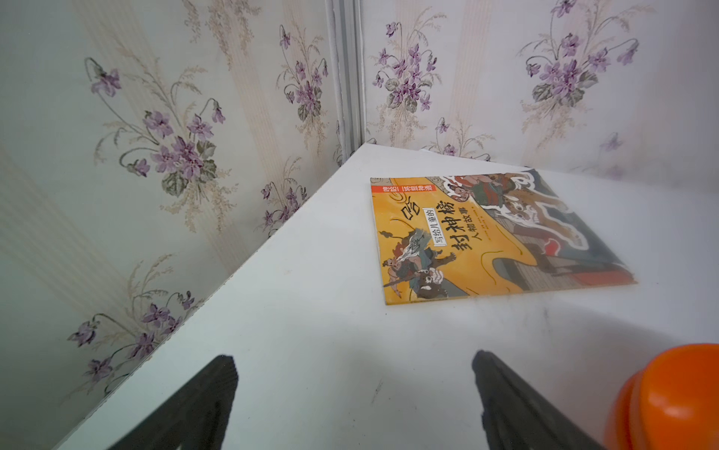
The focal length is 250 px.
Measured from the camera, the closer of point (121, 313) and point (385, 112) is point (121, 313).
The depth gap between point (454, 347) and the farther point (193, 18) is 1.6 in.
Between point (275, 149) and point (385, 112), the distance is 9.4 in.
